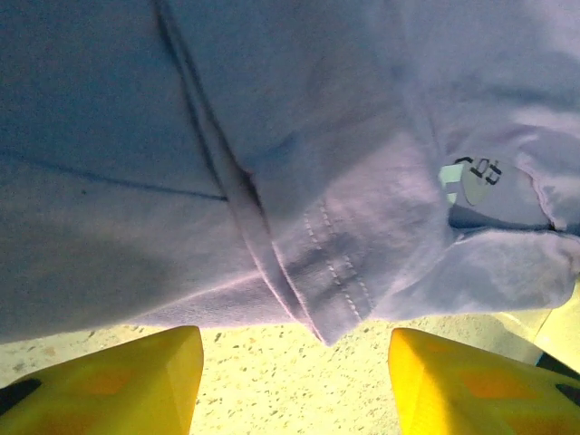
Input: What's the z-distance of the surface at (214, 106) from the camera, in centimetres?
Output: 9.7 centimetres
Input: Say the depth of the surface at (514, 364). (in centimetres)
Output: 6.9 centimetres
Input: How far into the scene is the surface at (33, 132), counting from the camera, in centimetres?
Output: 8.0 centimetres
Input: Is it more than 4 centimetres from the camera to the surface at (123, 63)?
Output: yep
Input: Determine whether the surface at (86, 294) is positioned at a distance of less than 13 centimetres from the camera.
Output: yep
